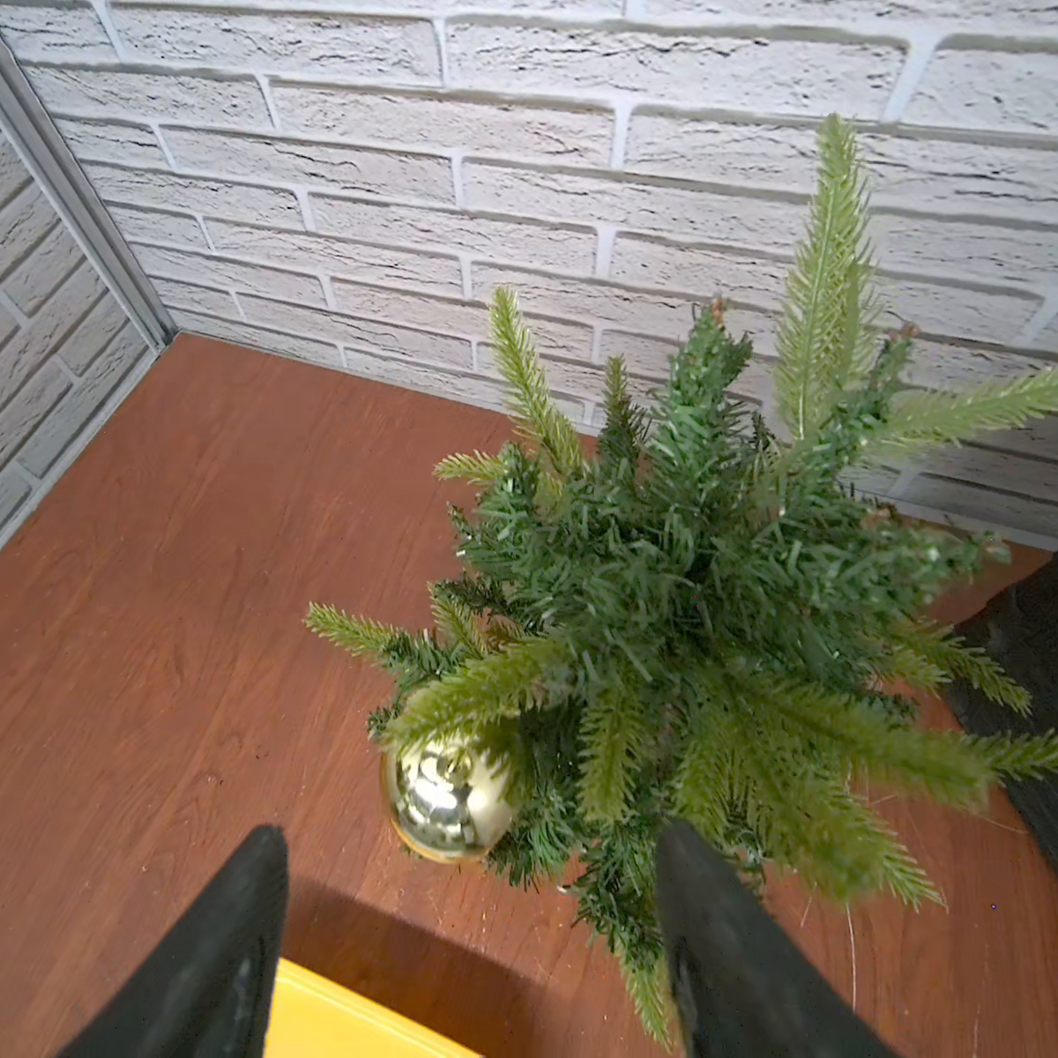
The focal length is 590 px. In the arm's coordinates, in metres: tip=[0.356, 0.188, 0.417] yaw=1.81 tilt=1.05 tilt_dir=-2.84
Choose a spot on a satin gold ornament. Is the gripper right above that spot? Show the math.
Satin gold ornament: pixel (446, 809)
Spot straight below the gripper: (534, 920)
Error right in the picture ≈ -0.025 m
Error up in the picture ≈ 0.027 m
Picture right, in the arm's axes = (cos(yaw), sin(yaw)) = (cos(1.81), sin(1.81)) = (-0.237, 0.972)
Picture up, in the arm's axes = (-sin(yaw), cos(yaw)) = (-0.972, -0.237)
Move = error right * picture right + error up * picture up = -0.025 * (-0.237, 0.972) + 0.027 * (-0.972, -0.237) = (-0.020, -0.031) m
Goal = tip + move = (0.356, 0.188) + (-0.020, -0.031) = (0.336, 0.157) m
Distance to move = sqrt((-0.020)^2 + (-0.031)^2) = 0.037 m
Lined up (within 0.02 m)? 0.037 >= 0.02, so no
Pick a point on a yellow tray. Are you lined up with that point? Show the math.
Yellow tray: pixel (323, 1023)
Spot straight below the gripper: (534, 920)
Error right in the picture ≈ -0.151 m
Error up in the picture ≈ -0.057 m
Picture right, in the arm's axes = (cos(yaw), sin(yaw)) = (cos(1.81), sin(1.81)) = (-0.237, 0.972)
Picture up, in the arm's axes = (-sin(yaw), cos(yaw)) = (-0.972, -0.237)
Move = error right * picture right + error up * picture up = -0.151 * (-0.237, 0.972) + (-0.057) * (-0.972, -0.237) = (0.091, -0.133) m
Goal = tip + move = (0.356, 0.188) + (0.091, -0.133) = (0.447, 0.055) m
Distance to move = sqrt(0.091^2 + (-0.133)^2) = 0.161 m
Lined up (within 0.02 m)? 0.161 >= 0.02, so no
